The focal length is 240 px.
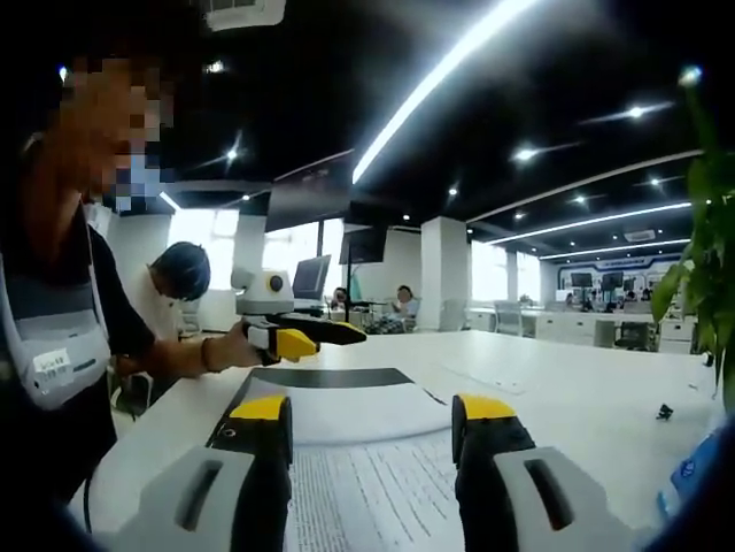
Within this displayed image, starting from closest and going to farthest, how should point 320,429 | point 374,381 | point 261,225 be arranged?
1. point 320,429
2. point 374,381
3. point 261,225

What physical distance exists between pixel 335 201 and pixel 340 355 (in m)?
0.694

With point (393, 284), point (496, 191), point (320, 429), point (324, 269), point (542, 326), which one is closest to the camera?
point (320, 429)

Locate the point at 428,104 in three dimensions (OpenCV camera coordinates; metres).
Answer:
(0.605, -1.930, 2.032)

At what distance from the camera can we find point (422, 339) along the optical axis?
0.938 m

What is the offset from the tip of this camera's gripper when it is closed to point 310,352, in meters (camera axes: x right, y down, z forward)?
(-0.070, 0.009, 0.091)

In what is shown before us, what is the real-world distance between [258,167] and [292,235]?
5.791ft

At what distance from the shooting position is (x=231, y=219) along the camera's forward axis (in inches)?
169.08

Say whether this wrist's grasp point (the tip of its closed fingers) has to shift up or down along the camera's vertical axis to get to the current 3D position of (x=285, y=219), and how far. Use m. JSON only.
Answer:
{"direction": "up", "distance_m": 0.405}

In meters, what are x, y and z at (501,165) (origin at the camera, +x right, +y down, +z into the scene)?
(1.887, -1.746, 2.893)

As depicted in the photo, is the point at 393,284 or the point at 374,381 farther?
the point at 393,284

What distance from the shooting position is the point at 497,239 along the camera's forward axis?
5.378 metres

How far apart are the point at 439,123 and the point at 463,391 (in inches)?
114.44

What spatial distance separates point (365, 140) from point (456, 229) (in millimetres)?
2824

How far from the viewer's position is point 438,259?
4.572 m

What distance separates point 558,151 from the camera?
2.204m

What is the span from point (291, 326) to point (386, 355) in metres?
0.421

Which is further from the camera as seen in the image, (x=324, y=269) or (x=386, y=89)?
(x=386, y=89)

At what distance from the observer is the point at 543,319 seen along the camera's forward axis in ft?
7.192

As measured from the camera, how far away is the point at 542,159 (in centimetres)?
249.1

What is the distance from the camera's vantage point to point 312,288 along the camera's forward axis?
1.162m

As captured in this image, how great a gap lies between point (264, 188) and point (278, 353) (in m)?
4.198

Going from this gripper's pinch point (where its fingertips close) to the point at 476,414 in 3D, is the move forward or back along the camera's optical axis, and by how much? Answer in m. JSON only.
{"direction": "back", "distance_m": 0.050}

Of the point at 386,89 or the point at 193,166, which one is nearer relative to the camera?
the point at 386,89

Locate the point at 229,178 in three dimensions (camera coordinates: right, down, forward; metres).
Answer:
(-2.431, -1.788, 3.326)

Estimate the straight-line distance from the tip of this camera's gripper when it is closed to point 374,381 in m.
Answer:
0.356

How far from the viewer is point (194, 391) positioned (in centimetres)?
28.5
